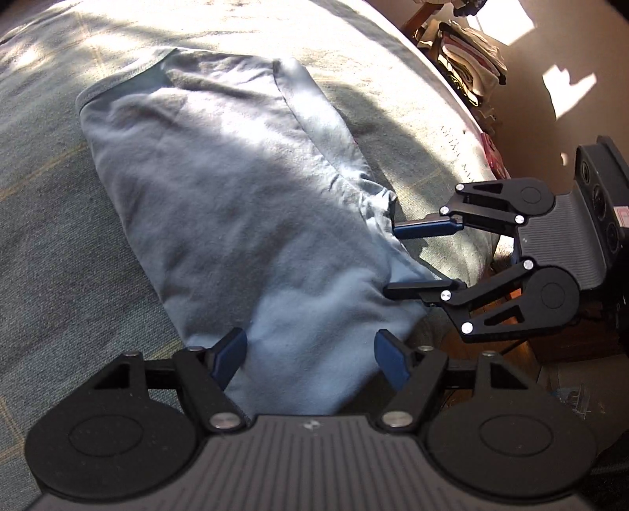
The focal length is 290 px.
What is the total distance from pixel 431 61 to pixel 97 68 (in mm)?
957

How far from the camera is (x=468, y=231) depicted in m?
0.329

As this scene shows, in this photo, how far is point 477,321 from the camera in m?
0.150

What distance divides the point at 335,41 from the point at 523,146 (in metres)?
1.298

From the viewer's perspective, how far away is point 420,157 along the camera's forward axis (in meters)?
0.313

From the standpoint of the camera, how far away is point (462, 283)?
0.172 m

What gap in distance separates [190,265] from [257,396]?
0.083 metres

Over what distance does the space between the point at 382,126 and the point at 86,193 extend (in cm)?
28.8

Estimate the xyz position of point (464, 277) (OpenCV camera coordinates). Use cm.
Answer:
(17.4, 1.3, 30.4)

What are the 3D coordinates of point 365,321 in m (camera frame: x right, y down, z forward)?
(0.035, 0.036, 0.189)

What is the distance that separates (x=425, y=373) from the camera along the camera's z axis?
79 mm

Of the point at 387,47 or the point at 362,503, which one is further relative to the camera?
the point at 387,47

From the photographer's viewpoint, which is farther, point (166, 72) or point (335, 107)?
point (335, 107)

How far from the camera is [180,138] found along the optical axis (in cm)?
16.8

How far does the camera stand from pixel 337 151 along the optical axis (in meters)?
0.212

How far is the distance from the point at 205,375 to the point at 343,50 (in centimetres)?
39.8

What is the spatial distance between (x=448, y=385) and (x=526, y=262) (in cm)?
12.4

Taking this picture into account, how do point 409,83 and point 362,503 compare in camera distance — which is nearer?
point 362,503

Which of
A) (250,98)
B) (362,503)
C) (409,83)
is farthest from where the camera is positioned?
(409,83)

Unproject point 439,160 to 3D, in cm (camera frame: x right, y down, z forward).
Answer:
(16.5, -13.6, 33.6)

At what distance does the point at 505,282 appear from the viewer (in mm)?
155

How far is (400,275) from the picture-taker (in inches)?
8.35

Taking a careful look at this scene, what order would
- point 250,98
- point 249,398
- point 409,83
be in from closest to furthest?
point 249,398 → point 250,98 → point 409,83
